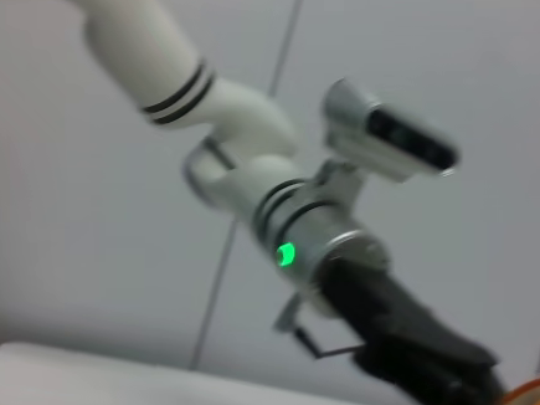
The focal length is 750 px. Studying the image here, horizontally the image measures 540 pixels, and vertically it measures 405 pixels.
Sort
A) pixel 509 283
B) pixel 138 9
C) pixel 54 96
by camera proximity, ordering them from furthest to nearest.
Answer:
pixel 509 283
pixel 54 96
pixel 138 9

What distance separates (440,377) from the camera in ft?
1.32

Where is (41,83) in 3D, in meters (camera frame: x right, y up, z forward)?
(-0.227, 0.119, 0.775)

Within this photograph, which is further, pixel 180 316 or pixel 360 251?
pixel 180 316

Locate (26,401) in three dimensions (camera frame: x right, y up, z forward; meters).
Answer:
(-0.193, -0.159, 0.621)

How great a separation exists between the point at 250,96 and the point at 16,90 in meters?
0.34

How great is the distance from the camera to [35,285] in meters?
0.80

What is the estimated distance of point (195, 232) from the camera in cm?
82.4

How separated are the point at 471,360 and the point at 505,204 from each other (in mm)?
530

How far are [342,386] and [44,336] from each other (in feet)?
1.10

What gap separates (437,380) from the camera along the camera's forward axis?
0.40 meters

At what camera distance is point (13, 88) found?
0.77 m

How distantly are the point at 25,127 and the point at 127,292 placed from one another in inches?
7.82

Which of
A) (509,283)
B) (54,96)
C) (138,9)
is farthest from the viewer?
(509,283)

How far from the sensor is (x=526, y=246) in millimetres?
911

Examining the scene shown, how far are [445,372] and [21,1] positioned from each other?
0.56m

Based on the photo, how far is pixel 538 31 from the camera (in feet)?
2.88

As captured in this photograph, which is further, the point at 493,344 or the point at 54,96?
the point at 493,344

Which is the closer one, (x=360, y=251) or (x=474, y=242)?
(x=360, y=251)

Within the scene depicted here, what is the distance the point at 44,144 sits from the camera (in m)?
0.78

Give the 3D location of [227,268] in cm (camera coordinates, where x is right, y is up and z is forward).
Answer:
(-4.7, -7.4, 83.9)

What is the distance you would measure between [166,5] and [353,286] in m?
0.46

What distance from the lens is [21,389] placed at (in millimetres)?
646
